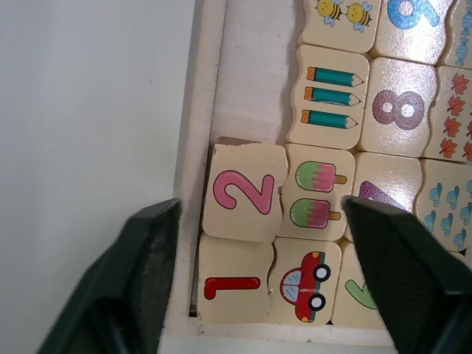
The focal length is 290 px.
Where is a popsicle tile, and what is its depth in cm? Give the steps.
Location: (316, 195)
Edges: (312, 238), (321, 147)
Size in pixels = sqrt((321 - 312)**2 + (238 - 147)**2) = 91 px
Actual size ~ 3.5 cm
Distance = focal length * actual size / size in pixels = 290 * 3.5 / 91 = 11.2 cm
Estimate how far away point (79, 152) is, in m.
0.105
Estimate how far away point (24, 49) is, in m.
0.100
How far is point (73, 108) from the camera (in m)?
0.103
